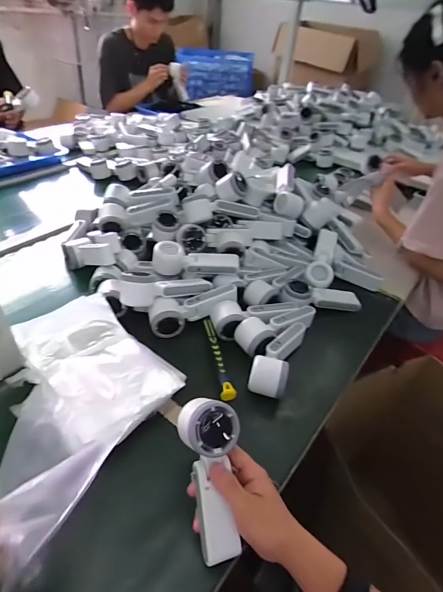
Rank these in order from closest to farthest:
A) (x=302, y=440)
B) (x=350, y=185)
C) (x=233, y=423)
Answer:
(x=233, y=423)
(x=302, y=440)
(x=350, y=185)

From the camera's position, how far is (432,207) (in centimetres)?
76.9

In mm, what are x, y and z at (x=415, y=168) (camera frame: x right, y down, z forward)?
(634, -415, 1178)

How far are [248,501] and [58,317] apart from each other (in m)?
0.372

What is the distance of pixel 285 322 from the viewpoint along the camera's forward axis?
644mm

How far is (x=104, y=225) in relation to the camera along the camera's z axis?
78.2 centimetres

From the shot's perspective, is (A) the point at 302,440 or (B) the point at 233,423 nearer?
(B) the point at 233,423

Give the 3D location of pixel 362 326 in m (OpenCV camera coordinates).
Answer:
(0.281, 0.060, 0.717)

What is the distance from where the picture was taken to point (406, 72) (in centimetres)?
83.7

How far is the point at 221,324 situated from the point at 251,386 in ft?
0.417

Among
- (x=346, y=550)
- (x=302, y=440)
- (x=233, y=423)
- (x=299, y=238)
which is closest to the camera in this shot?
(x=233, y=423)

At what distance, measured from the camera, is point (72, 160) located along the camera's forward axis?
4.037 feet

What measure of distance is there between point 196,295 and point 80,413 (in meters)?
0.288

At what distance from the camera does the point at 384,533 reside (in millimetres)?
574

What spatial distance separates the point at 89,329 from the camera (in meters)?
0.556

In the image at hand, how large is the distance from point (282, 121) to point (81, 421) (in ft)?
4.692

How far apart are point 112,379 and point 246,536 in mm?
251

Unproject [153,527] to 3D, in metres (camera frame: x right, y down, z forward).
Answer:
(-0.077, 0.262, 0.408)

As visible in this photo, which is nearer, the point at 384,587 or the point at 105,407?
the point at 105,407

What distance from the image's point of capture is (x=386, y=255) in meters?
0.894

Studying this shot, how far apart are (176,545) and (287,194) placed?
70.6cm

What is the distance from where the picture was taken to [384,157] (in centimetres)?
118.1

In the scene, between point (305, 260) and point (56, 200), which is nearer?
point (305, 260)
